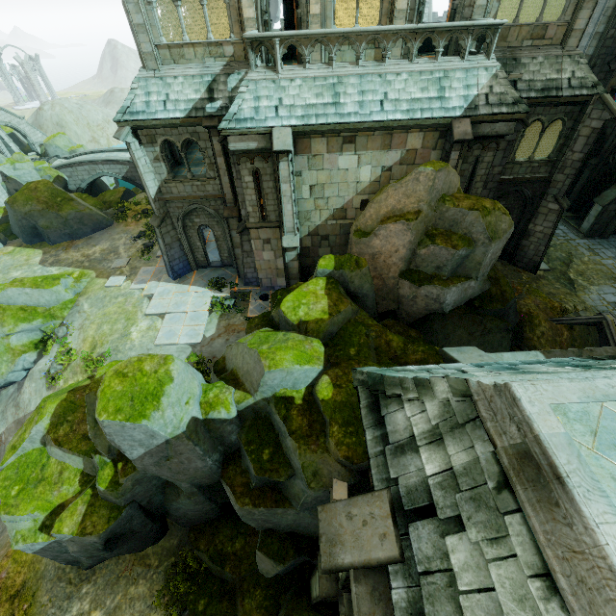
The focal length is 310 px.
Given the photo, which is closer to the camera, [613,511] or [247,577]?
[613,511]

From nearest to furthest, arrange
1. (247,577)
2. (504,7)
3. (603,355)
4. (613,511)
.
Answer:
(613,511) → (603,355) → (247,577) → (504,7)

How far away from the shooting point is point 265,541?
9203mm

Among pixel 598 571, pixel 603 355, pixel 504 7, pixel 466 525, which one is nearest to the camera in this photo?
pixel 598 571

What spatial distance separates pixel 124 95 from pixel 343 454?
3664 inches

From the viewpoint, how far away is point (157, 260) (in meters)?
20.8

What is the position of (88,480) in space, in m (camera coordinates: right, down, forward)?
(-7.26, 5.71, 10.17)

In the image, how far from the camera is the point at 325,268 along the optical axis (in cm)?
1213

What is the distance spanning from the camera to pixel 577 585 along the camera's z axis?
2.31 metres

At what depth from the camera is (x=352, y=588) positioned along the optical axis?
3.54 meters

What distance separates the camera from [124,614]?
11031 mm

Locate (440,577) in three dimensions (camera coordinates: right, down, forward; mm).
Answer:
(1318, 2678, 3066)

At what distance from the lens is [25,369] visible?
17.8 metres

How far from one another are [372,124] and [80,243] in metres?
22.8

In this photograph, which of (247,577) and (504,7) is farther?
(504,7)

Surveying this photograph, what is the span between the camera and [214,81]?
43.3 ft

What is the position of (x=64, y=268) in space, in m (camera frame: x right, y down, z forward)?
(-16.66, -2.73, 21.03)

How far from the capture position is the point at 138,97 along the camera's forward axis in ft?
43.5

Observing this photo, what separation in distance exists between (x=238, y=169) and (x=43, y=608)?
1835 centimetres

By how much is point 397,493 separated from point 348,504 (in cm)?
69

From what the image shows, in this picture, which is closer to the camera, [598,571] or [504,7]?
[598,571]

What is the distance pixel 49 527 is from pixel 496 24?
22.5 m

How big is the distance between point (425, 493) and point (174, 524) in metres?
12.8
